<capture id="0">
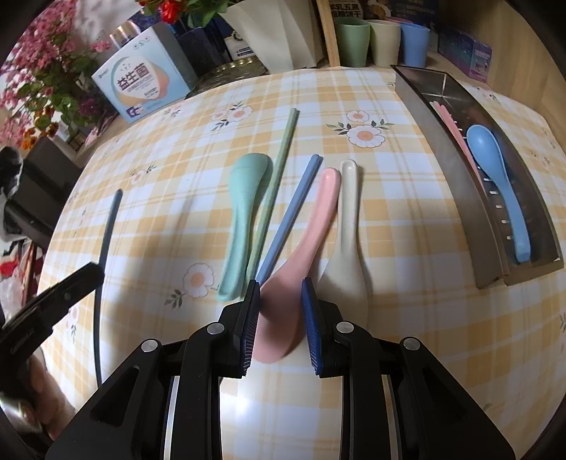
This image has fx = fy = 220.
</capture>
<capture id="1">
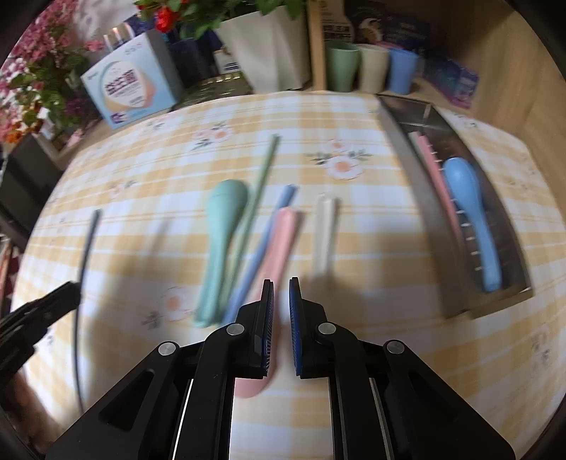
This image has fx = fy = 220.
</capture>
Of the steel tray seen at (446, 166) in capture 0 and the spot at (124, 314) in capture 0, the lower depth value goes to the steel tray seen at (446, 166) in capture 0.
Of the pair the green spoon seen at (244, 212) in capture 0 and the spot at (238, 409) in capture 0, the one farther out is the green spoon seen at (244, 212) in capture 0.
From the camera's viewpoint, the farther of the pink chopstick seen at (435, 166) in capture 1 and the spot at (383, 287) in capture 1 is the pink chopstick seen at (435, 166) in capture 1.
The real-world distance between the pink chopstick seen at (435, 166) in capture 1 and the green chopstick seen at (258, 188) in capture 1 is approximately 20cm.
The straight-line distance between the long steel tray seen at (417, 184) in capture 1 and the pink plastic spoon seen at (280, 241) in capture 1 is 14cm.
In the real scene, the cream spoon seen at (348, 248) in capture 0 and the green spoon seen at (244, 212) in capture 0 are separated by 9cm, point to point.
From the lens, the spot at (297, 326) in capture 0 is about 13cm away.
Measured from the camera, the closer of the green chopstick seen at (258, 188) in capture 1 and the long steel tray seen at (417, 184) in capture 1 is the long steel tray.
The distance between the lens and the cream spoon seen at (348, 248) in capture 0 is 14cm.
